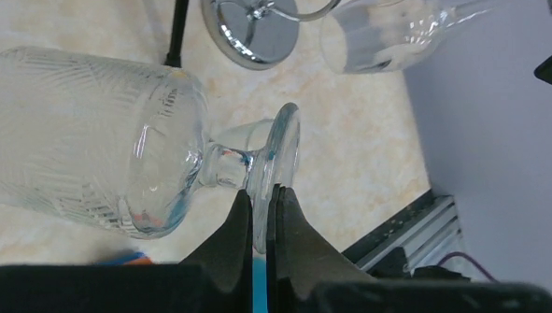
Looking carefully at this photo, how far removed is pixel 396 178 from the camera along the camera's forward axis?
2.345 ft

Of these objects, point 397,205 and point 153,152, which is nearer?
point 153,152

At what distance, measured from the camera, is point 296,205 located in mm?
127

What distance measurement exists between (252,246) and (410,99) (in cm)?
74.4

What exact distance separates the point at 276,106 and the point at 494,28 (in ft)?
1.41

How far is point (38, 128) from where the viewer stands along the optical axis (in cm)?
12.7

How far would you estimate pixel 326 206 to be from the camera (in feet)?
1.94

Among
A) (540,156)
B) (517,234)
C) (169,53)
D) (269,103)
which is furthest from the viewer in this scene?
(517,234)

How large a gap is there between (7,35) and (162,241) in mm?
240

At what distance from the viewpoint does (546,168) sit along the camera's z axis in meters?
0.70

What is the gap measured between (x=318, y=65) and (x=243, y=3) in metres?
0.16

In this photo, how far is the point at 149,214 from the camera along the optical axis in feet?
0.45

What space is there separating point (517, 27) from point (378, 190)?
1.168 ft

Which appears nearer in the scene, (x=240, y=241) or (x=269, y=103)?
(x=240, y=241)

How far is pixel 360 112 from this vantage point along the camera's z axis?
0.66 meters

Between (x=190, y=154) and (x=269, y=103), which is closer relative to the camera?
(x=190, y=154)

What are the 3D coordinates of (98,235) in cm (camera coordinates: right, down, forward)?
(-16.8, 7.5, 37.9)

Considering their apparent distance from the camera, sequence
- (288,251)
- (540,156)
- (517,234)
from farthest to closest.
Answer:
(517,234) > (540,156) > (288,251)

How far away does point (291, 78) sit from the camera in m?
0.57

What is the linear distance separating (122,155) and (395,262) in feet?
2.04

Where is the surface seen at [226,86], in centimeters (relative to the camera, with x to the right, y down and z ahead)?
(-6.1, -8.6, 49.1)

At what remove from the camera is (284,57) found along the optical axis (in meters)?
0.54

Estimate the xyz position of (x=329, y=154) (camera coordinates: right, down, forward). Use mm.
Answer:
(79, -3, 603)
